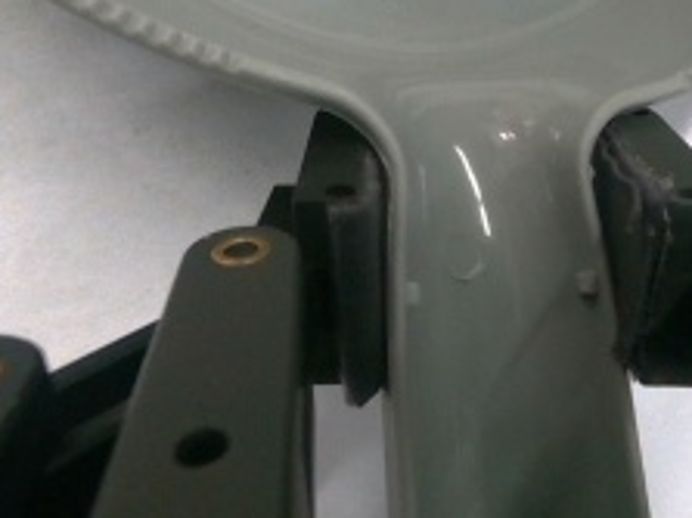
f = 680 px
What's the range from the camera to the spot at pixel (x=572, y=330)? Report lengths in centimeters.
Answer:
That's 8.4 centimeters.
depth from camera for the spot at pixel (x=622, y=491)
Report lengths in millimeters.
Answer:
77 millimeters, roughly.
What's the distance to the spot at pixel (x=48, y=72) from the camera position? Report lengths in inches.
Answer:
Looks like 4.5 inches.
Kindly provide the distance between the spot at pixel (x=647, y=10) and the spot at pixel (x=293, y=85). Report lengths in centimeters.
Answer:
Around 7.0 centimeters, point to point.
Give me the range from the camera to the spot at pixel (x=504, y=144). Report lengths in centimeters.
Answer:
The depth is 9.2 centimeters.
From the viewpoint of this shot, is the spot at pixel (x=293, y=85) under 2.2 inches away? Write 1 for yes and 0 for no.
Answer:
0
